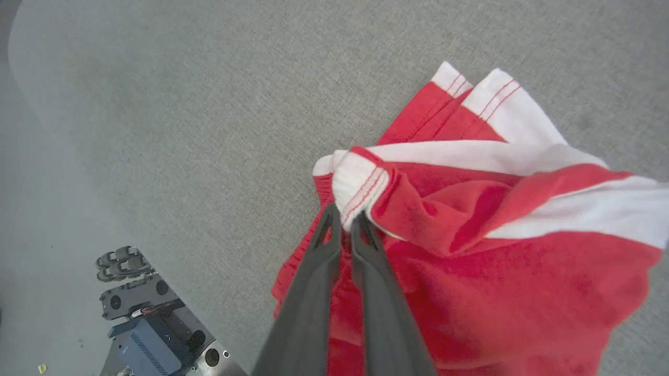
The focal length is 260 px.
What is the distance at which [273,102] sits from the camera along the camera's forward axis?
0.595 ft

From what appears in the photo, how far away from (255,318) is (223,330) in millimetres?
30

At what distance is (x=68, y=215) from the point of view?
673mm

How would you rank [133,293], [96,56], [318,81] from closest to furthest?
[318,81] → [96,56] → [133,293]

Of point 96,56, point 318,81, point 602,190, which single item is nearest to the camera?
point 602,190

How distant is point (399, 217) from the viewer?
10.2 centimetres

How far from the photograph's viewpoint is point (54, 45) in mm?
256

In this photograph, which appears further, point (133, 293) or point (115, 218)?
point (133, 293)

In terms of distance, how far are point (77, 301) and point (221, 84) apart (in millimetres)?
792

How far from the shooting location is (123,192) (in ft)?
0.707

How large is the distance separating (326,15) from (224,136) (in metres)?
0.113

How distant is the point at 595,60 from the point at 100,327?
0.937m

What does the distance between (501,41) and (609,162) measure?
92mm

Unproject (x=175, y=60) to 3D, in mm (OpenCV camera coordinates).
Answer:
(-129, -103, 207)

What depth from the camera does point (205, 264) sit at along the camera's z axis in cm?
19.2

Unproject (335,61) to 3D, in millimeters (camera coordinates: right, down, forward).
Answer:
(1, -85, 174)

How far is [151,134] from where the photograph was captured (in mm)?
209

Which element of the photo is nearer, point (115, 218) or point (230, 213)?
point (230, 213)

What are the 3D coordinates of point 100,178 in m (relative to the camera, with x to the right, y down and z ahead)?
(-0.209, -0.008, 0.224)

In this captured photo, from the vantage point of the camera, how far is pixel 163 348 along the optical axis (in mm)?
404

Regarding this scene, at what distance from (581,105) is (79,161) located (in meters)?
0.392

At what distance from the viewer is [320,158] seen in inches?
6.60

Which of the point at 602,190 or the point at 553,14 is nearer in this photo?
the point at 602,190
